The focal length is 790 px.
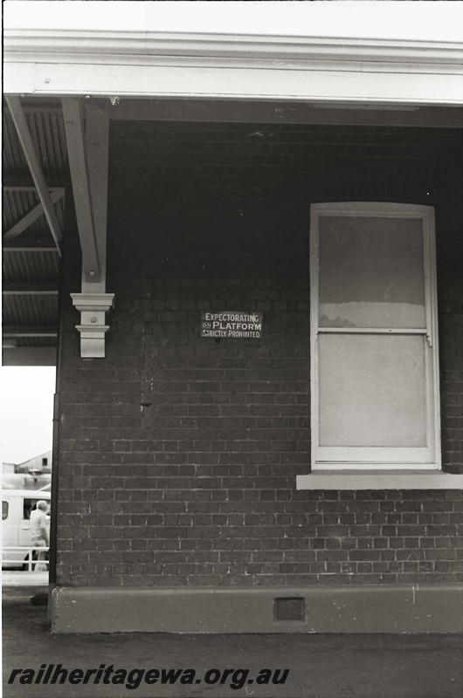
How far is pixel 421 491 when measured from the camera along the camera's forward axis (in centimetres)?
612

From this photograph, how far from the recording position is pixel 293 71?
12.3 feet

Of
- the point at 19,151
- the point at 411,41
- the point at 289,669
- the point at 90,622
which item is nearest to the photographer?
the point at 411,41

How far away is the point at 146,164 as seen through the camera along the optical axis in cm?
629

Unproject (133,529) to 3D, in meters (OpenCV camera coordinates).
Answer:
(-0.75, 1.37, 5.97)

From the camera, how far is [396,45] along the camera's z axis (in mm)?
3711

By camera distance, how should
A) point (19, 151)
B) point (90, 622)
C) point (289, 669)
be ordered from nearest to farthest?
point (289, 669) < point (90, 622) < point (19, 151)

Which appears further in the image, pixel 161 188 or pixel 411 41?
pixel 161 188

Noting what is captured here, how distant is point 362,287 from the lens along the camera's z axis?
21.0 feet

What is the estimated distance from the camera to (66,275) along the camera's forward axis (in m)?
6.23

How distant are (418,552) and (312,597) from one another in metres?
0.90

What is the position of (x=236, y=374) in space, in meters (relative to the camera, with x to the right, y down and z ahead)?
(0.04, 0.20, 6.16)

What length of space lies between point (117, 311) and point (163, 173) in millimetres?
1178

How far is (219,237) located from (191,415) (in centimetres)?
144

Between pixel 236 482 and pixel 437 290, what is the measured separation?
224 centimetres

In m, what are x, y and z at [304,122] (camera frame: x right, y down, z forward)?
(0.42, -1.31, 4.53)

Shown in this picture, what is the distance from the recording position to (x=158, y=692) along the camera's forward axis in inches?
178

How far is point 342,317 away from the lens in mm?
6355

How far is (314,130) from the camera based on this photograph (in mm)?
6332

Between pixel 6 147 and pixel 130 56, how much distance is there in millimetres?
3539

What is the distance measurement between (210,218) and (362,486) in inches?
95.1

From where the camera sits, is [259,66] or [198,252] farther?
[198,252]

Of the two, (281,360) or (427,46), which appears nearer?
(427,46)
